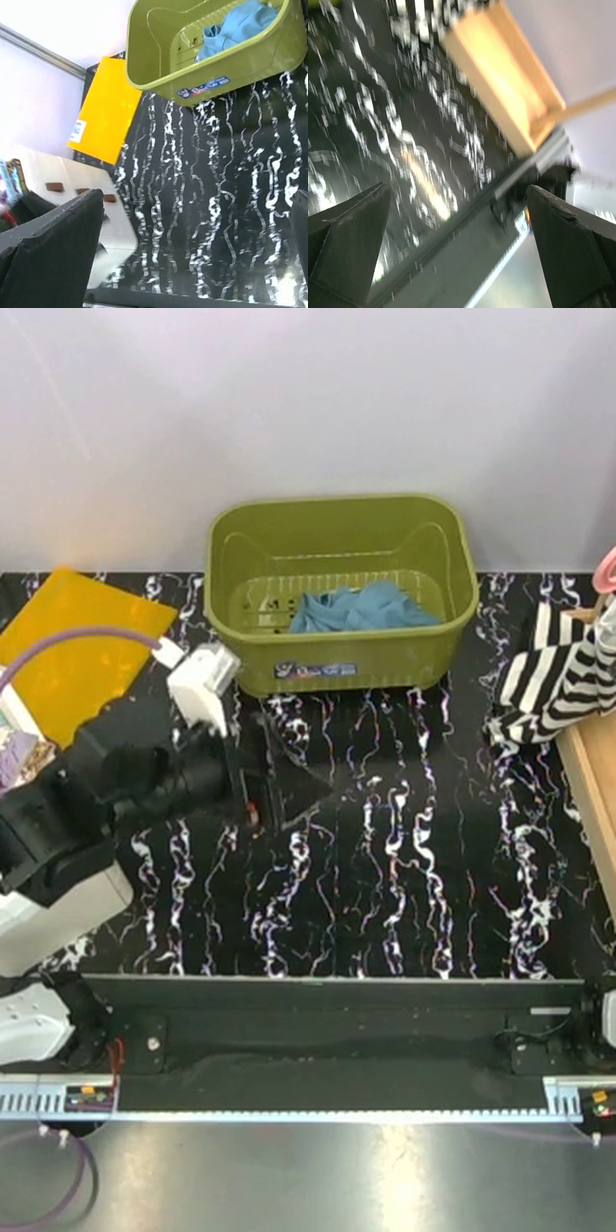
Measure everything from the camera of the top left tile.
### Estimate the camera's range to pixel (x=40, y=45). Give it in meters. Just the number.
1.087

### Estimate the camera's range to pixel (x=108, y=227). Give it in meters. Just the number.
0.784

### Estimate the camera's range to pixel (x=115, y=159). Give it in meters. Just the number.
0.953

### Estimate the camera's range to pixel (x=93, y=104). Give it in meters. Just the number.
1.085

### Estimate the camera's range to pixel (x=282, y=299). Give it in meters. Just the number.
0.551

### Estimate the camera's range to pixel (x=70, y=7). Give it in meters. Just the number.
0.913

